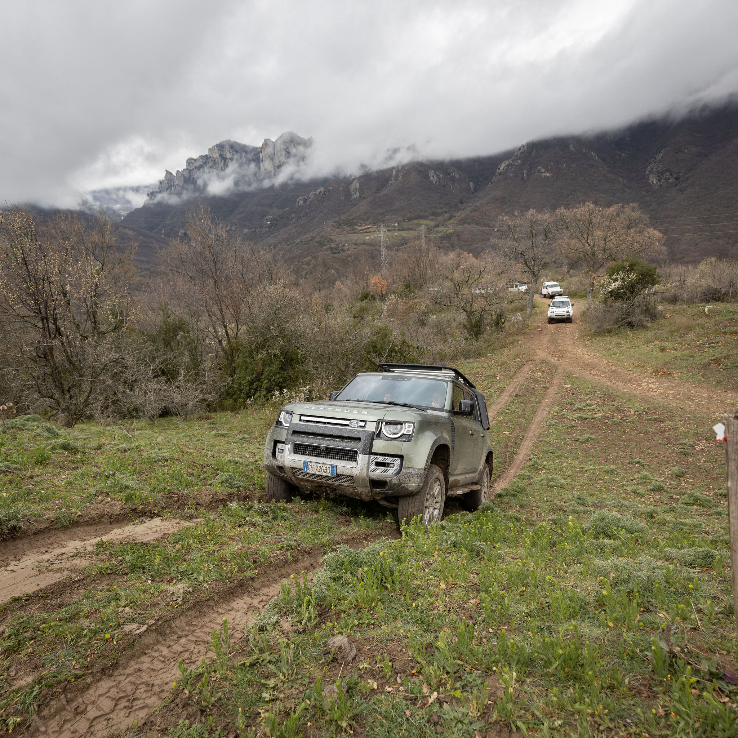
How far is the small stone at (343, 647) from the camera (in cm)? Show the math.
Endpoints: (331, 638), (351, 660)
True size ≈ 18.6 cm
Size in the image = √((351 - 331)² + (660 - 638)²) = 30 px
Focal length ≈ 420 px
Depth = focal length × true size / size in the image = 420 × 18.6 / 30 = 260.4 cm
